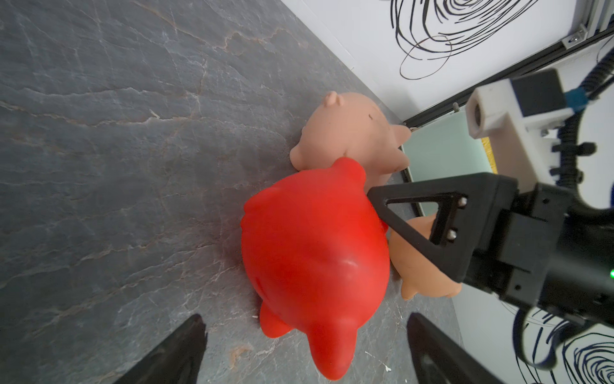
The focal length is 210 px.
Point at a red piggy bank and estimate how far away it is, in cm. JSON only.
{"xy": [314, 245], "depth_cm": 11.8}
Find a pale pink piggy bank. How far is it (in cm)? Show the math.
Location: (348, 130)
Edges: (306, 124), (406, 156)
Size in pixels = √((406 - 306)² + (156 - 124)²) = 105 px
Physical size ≈ 10.8 cm
Distance = focal length × physical size / size in pixels = 210 × 10.8 / 105 = 21.6 cm
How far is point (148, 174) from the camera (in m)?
0.147
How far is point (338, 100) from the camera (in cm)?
21.5
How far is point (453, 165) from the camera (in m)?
0.469
